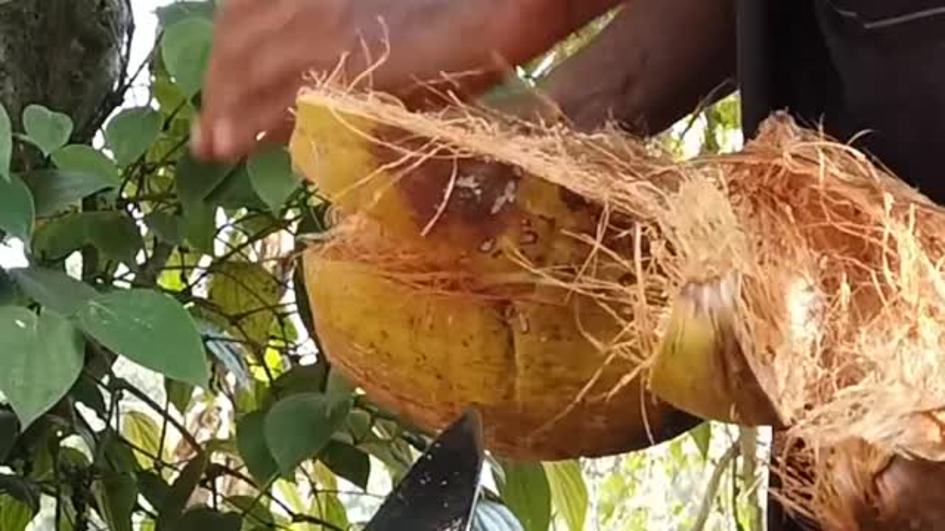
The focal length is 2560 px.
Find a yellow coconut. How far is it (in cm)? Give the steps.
Location: (483, 317)
Edges: (294, 134), (640, 447)
Span in pixels = √((640 − 294)² + (447 − 134)²) = 467 px
True span ≈ 20.4 cm
Distance = focal length × true span / span in pixels = 2560 × 20.4 / 467 = 111.8 cm
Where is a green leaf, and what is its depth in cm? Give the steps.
Location: (148, 322)
Edges: (89, 301), (208, 368)
Span in pixels = √((208 − 89)² + (368 − 301)²) = 137 px
True span ≈ 8.4 cm
Distance = focal length × true span / span in pixels = 2560 × 8.4 / 137 = 157.0 cm
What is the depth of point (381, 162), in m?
1.103
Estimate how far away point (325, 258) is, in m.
1.164
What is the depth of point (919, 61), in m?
1.242
